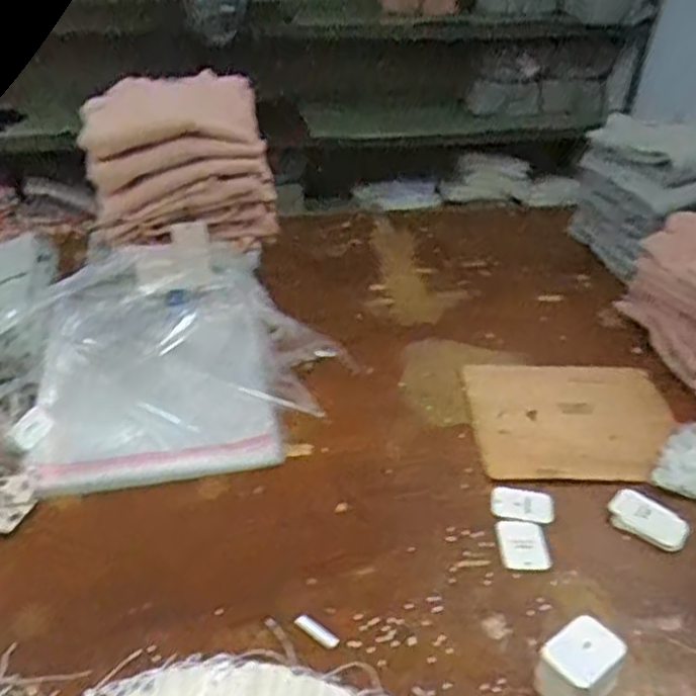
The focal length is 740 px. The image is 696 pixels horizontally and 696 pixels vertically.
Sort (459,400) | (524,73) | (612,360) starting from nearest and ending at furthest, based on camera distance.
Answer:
(459,400), (612,360), (524,73)

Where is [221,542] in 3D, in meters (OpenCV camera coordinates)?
(-0.140, 0.215, 0.817)

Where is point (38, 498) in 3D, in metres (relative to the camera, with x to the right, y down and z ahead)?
(-0.355, 0.172, 0.848)

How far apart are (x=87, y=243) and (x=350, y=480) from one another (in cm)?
74.2

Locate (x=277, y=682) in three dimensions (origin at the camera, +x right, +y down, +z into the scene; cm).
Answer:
(-6.0, 28.7, 63.3)

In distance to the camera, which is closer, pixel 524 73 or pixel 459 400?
pixel 459 400

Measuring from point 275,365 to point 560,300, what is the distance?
21.40 inches

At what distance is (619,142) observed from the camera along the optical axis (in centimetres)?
126.7

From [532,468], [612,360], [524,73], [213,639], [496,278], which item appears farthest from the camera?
[524,73]

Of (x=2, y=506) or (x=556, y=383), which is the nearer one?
(x=2, y=506)

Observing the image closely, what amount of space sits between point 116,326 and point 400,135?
1.66 metres

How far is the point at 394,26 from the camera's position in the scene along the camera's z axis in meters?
2.20

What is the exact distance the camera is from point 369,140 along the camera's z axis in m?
2.60

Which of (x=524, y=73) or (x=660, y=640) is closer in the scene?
(x=660, y=640)

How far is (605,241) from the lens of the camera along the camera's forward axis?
1424 mm

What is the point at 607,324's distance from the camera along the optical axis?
124.0 centimetres

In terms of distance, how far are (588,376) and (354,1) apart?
4.642ft

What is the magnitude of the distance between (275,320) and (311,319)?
19.9cm

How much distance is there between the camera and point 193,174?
1096 mm

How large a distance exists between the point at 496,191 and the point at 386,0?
2.468 ft

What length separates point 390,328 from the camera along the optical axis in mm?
1183

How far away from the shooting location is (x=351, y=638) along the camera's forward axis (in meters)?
0.73

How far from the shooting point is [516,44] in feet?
6.07
